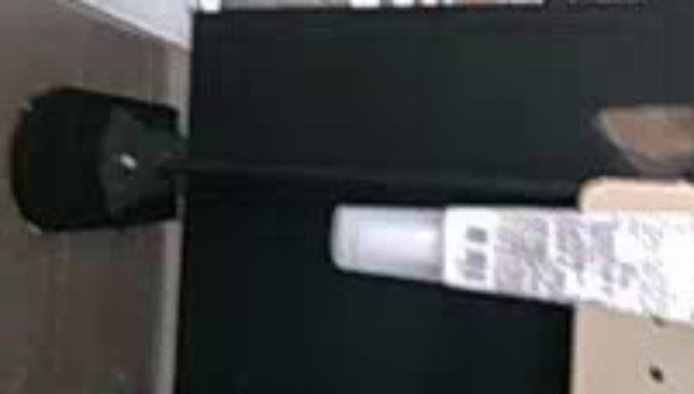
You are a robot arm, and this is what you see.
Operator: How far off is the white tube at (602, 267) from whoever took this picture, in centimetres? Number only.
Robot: 33.4
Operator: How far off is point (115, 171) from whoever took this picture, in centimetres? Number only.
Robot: 44.0
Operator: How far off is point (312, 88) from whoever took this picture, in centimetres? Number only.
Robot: 49.8
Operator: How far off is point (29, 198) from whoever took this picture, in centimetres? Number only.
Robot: 37.1
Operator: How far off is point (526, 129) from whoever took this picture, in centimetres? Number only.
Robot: 46.0
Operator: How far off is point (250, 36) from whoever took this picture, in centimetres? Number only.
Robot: 51.1
